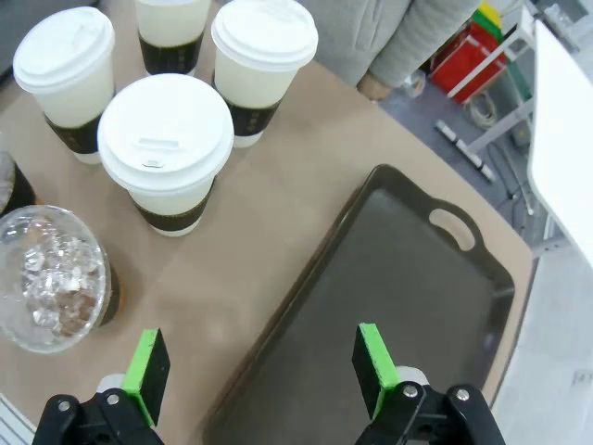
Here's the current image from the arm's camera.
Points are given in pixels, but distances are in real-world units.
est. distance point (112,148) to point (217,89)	15 cm
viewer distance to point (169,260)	33 cm
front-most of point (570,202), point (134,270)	Point (134,270)
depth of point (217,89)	29 cm
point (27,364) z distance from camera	25 cm
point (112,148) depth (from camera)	17 cm
